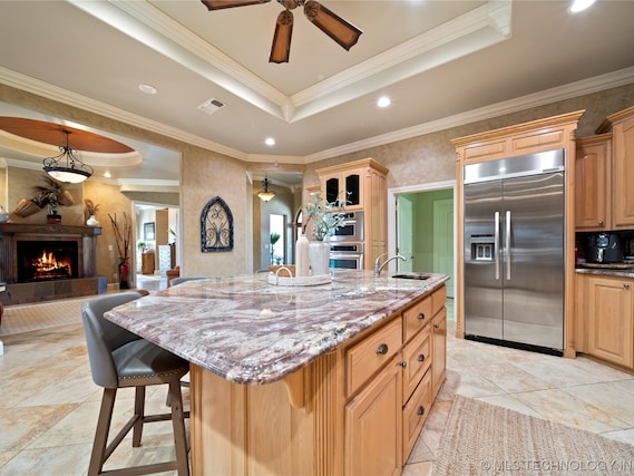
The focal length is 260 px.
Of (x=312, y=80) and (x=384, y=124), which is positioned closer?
(x=312, y=80)

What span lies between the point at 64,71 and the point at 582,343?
578 cm

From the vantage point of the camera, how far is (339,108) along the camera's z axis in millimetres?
3299

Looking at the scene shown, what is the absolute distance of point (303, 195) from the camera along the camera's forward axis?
5.32m

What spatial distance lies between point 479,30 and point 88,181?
8.18 m

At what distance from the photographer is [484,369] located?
2.38 meters

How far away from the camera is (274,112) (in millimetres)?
3480

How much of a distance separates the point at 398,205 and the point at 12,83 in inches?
189

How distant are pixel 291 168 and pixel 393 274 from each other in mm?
3627

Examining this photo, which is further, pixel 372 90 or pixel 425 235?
pixel 425 235

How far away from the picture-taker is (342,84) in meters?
3.08

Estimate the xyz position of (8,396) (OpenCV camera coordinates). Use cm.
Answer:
(-236, 121, 207)

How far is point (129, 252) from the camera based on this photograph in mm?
7005

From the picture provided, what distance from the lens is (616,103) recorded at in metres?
2.70

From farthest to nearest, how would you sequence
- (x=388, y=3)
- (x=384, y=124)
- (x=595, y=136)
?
(x=384, y=124)
(x=595, y=136)
(x=388, y=3)

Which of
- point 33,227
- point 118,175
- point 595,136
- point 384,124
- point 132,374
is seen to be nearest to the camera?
point 132,374

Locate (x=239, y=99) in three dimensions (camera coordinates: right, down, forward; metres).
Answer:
(-0.90, -1.61, 3.10)

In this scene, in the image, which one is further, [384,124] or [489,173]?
[384,124]

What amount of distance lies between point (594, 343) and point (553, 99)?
2.63 m

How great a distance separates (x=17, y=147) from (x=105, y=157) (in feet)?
4.08

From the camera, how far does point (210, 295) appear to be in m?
1.43

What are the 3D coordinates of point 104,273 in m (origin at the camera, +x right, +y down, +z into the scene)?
(-5.32, 0.89, 6.72)

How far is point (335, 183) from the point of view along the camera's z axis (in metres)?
4.20
